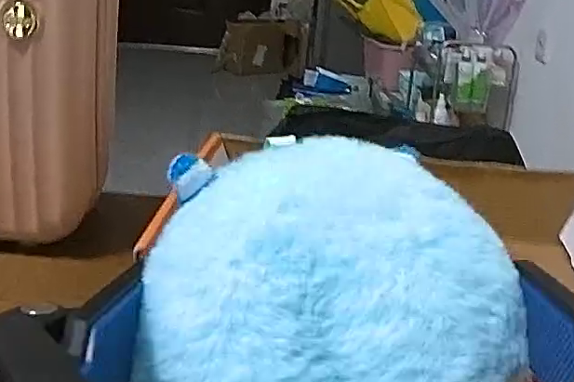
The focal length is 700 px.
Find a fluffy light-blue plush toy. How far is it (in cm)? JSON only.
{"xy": [332, 309], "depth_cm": 11.4}
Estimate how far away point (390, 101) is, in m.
2.65
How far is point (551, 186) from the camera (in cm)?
57.8
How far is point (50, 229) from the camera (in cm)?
46.9
